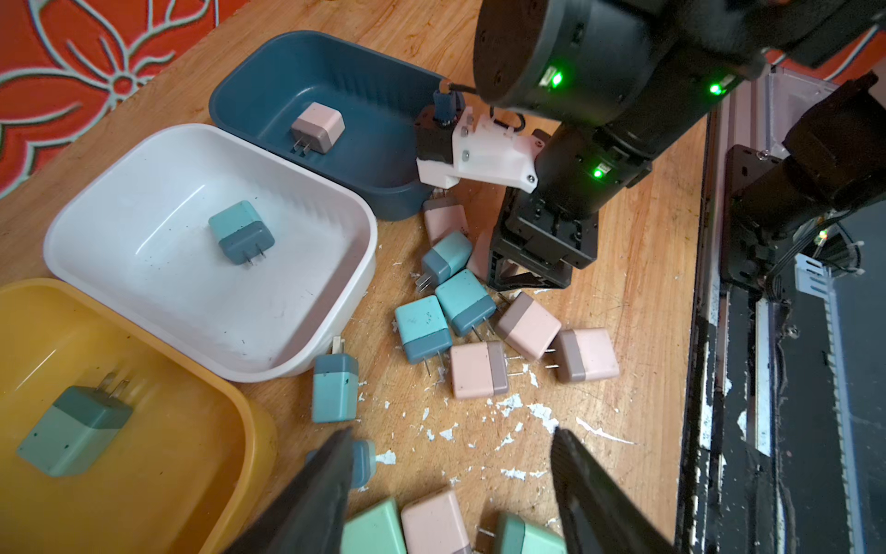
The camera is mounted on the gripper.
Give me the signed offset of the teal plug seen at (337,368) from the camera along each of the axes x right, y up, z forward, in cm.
(-8.4, -7.1, 23.6)
